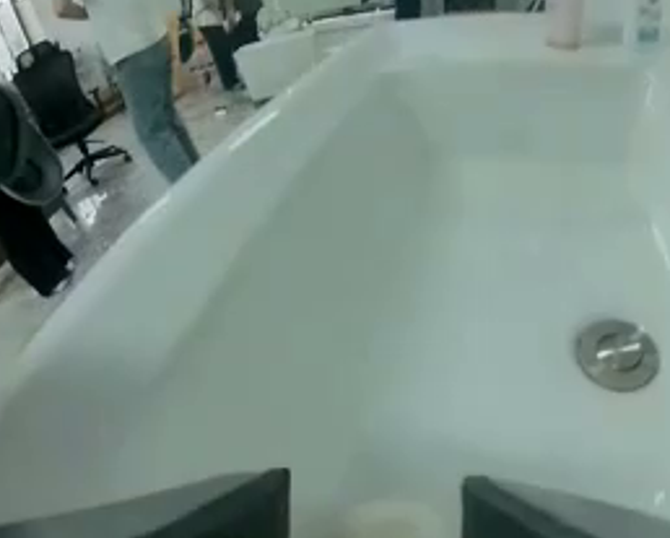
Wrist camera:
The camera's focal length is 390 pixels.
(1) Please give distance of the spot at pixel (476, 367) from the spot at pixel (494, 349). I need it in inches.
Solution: ~0.8 inches
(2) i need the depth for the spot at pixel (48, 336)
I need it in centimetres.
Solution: ~16.2 centimetres
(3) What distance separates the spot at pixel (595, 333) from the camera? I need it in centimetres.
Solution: ~26.0 centimetres
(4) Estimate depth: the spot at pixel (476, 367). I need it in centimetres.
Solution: ~27.0 centimetres
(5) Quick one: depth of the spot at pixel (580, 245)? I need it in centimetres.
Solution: ~32.3 centimetres
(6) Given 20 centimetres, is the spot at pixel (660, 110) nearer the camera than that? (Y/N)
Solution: N
